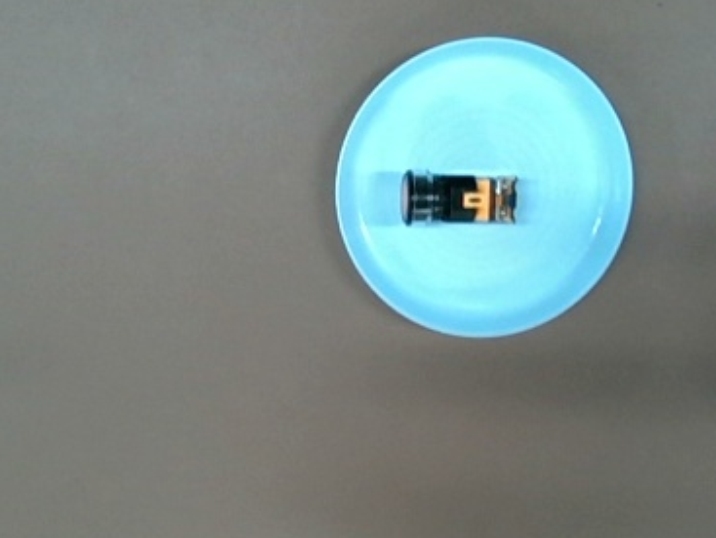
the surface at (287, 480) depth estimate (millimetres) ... 530
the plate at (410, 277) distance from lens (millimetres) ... 497
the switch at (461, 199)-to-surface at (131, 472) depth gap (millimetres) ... 81
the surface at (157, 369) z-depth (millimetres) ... 520
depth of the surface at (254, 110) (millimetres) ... 490
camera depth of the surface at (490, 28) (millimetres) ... 479
